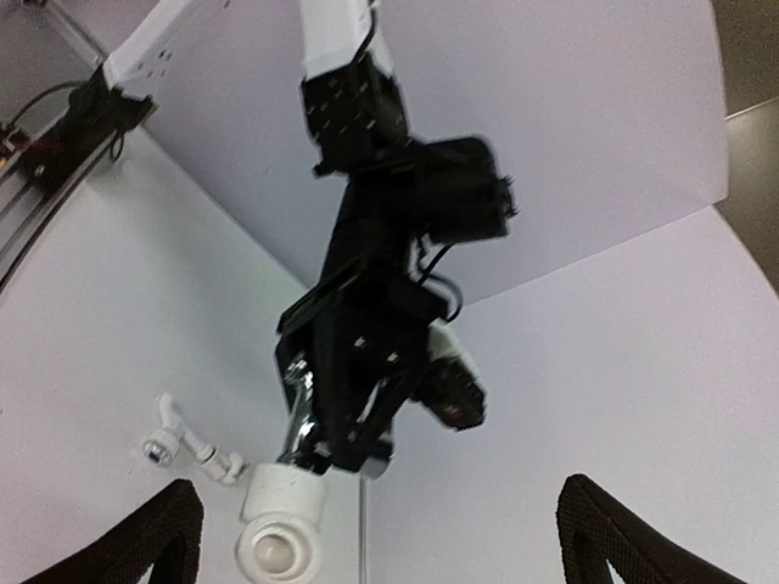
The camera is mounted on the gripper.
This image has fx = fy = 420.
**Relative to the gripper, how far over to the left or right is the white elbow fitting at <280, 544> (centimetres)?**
Left 4.4 centimetres.

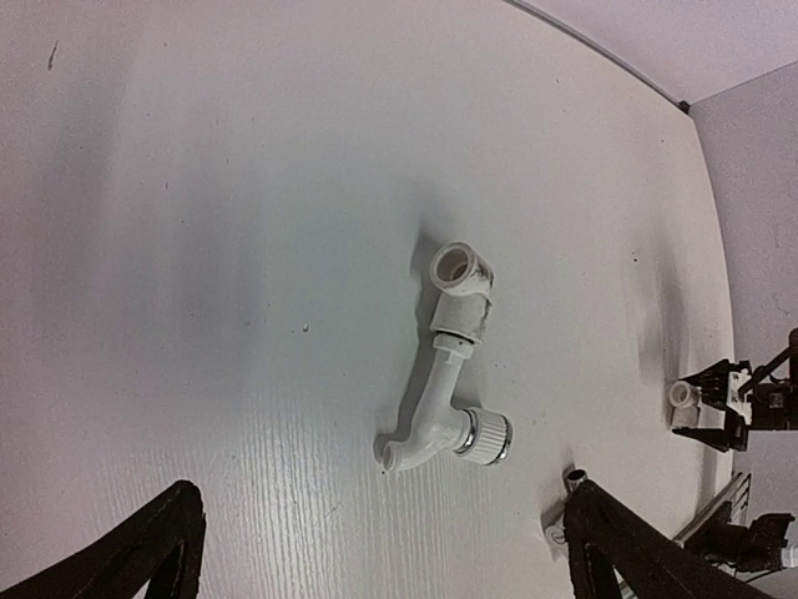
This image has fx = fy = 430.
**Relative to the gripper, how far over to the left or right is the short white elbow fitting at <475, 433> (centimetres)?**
Right 5.7 centimetres.

